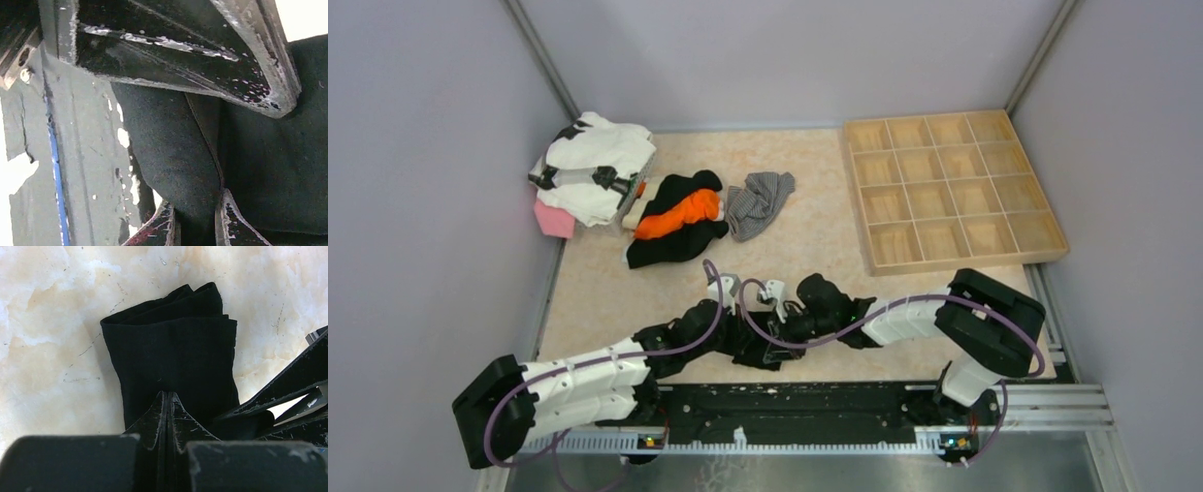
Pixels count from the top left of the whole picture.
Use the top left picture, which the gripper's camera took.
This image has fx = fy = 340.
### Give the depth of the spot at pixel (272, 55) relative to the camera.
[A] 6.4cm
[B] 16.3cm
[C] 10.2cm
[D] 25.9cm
C

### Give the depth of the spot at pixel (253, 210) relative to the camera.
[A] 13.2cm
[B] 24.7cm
A

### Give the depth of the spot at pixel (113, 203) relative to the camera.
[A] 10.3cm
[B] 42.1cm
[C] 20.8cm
C

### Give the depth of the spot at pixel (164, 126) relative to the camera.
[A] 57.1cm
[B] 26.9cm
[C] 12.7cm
C

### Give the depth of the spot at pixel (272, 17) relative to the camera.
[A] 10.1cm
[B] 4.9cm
A

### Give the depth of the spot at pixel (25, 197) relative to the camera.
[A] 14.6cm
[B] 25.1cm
B

